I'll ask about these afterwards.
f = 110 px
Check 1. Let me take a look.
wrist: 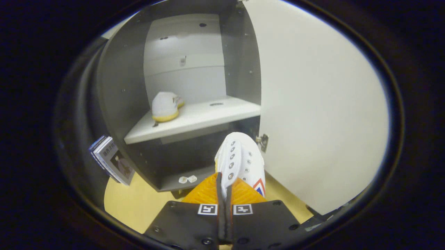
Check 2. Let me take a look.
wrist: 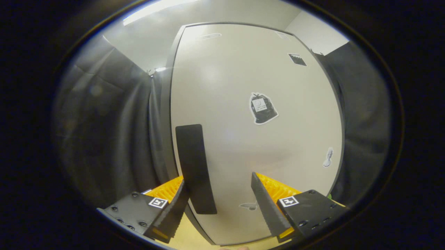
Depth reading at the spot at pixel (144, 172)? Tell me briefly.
57.0 cm or so.
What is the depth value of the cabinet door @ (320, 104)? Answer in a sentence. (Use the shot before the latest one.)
It's 13.1 cm away.
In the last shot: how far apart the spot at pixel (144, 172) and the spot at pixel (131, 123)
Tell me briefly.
38.3 cm or so.
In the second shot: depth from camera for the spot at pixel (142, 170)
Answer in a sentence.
That's 55.9 cm.
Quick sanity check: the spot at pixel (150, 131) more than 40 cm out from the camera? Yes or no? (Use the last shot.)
yes
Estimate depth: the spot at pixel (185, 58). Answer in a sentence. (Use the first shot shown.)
I'd estimate 35.2 cm.
